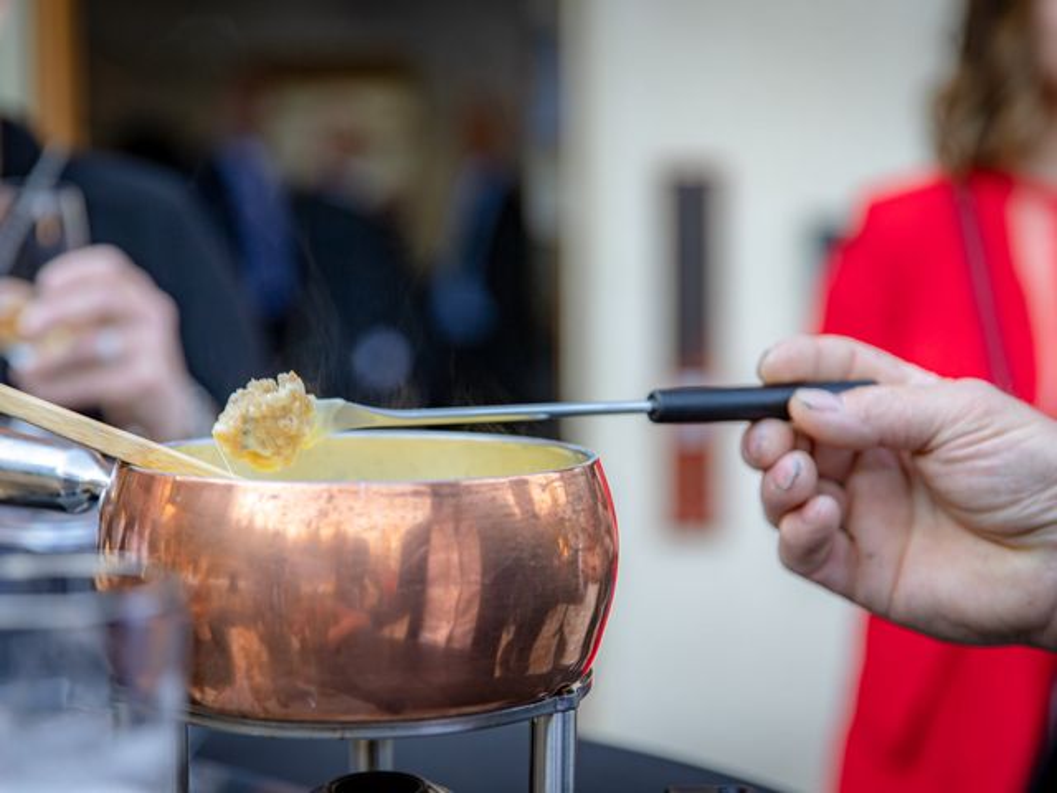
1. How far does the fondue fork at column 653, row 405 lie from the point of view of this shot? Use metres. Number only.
0.815
